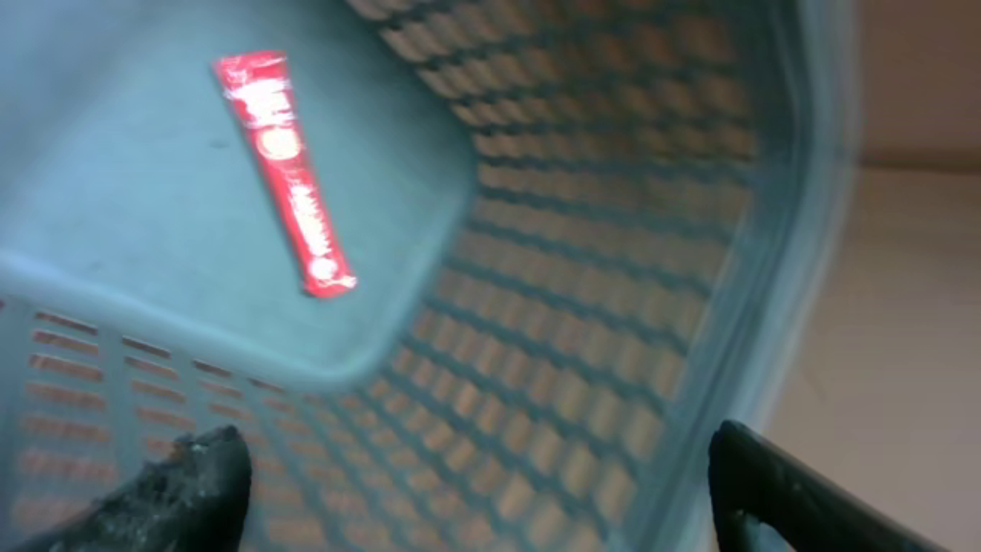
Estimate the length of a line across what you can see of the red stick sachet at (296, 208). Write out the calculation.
Physical span: about 15.2 cm
Endpoints: (247, 53), (325, 297)
Apparent span = sqrt((325 - 247)^2 + (297 - 53)^2) = 256 px
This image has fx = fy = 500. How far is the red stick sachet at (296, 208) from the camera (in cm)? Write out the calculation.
Distance = focal length * physical span / apparent span = 500 * 15.2 / 256 = 29.7 cm
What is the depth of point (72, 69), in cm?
22.6
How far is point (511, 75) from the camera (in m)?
0.306
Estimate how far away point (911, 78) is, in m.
0.347
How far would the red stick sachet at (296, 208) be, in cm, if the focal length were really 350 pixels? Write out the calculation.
Distance = focal length * physical span / apparent span = 350 * 15.2 / 256 = 20.8 cm
